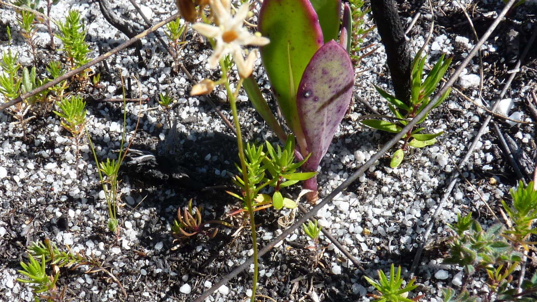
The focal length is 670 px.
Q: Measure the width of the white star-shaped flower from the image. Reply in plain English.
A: The white star-shaped flower is approximately 2.1cm in width.
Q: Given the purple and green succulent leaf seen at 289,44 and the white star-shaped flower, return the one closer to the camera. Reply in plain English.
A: Of the purple and green succulent leaf seen at 289,44 and the white star-shaped flower, the lower depth value goes to the white star-shaped flower.
